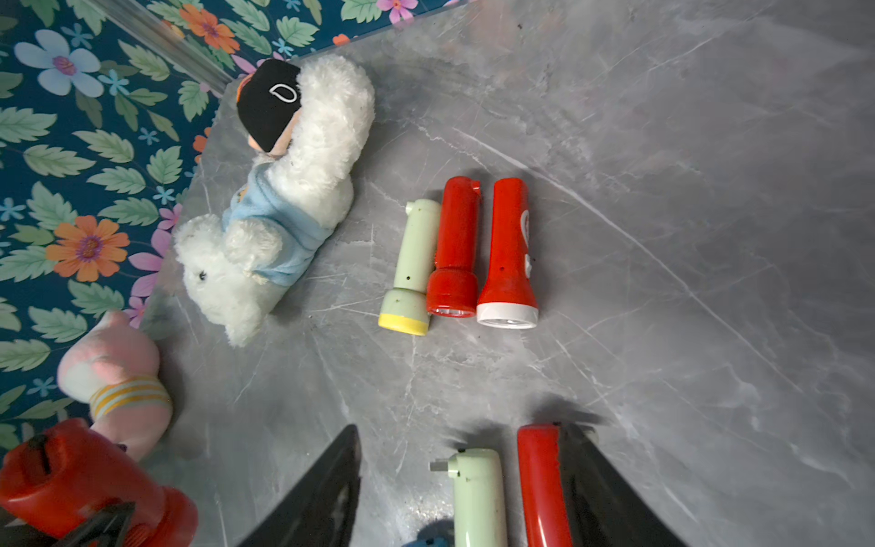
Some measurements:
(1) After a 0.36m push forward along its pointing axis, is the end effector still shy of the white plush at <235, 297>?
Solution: No.
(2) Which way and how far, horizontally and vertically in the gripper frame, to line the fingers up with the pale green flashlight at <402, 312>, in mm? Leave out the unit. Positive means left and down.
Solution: [44, 64]
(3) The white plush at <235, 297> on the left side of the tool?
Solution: Yes.
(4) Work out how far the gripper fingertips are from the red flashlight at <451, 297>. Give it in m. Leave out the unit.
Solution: 0.159
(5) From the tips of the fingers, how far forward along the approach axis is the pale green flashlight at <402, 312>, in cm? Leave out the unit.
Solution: 15.8
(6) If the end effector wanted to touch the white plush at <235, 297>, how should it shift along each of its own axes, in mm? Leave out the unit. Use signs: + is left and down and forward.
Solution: [230, 82, 209]
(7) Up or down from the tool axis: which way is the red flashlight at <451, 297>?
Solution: down
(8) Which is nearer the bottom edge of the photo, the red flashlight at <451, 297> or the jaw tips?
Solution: The jaw tips.
